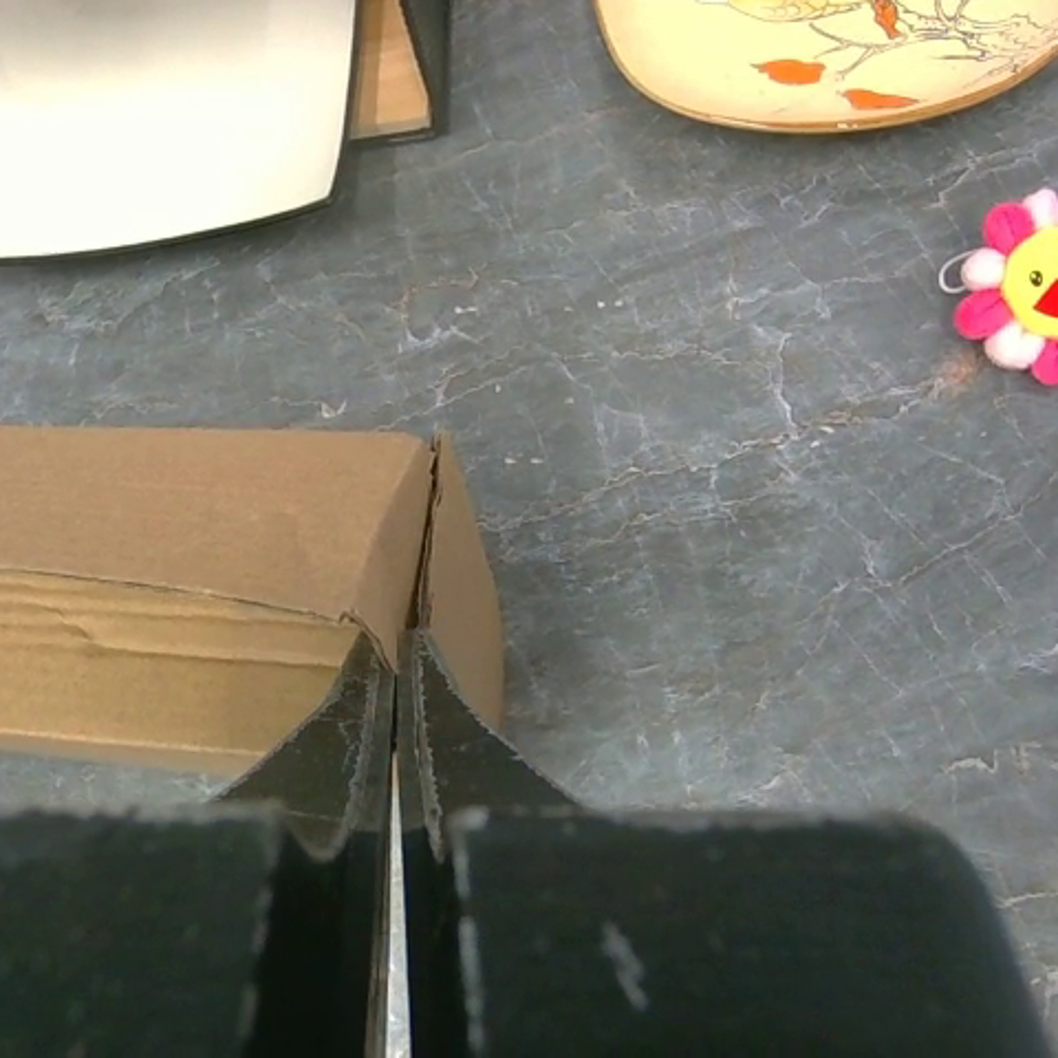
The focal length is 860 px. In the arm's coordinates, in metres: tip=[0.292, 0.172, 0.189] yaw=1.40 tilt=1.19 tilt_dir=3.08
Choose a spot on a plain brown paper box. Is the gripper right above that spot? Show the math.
Plain brown paper box: pixel (181, 662)
Going straight down, the gripper lands at: (399, 651)
Error right in the image ≈ -0.041 m
Error up in the image ≈ 0.000 m
Image right, in the arm's axes = (cos(yaw), sin(yaw)) = (cos(1.40), sin(1.40)) = (0.170, 0.985)
Image up, in the arm's axes = (-sin(yaw), cos(yaw)) = (-0.985, 0.170)
Move = error right × image right + error up × image up = -0.041 × (0.170, 0.985) + 0.000 × (-0.985, 0.170) = (-0.007, -0.040) m
New position = tip + move = (0.292, 0.172) + (-0.007, -0.040) = (0.285, 0.132) m
Distance to move = √((-0.007)² + (-0.040)²) = 0.041 m
Lined up (within 0.02 m)? 0.041 ≥ 0.02, so no
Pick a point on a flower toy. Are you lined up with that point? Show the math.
Flower toy: pixel (1039, 307)
Going straight down, the gripper lands at: (399, 651)
Error right in the image ≈ 0.185 m
Error up in the image ≈ 0.137 m
Image right, in the arm's axes = (cos(yaw), sin(yaw)) = (cos(1.40), sin(1.40)) = (0.170, 0.985)
Image up, in the arm's axes = (-sin(yaw), cos(yaw)) = (-0.985, 0.170)
Move = error right × image right + error up × image up = 0.185 × (0.170, 0.985) + 0.137 × (-0.985, 0.170) = (-0.103, 0.206) m
New position = tip + move = (0.292, 0.172) + (-0.103, 0.206) = (0.189, 0.378) m
Distance to move = √((-0.103)² + 0.206²) = 0.230 m
Lined up (within 0.02 m)? 0.230 ≥ 0.02, so no
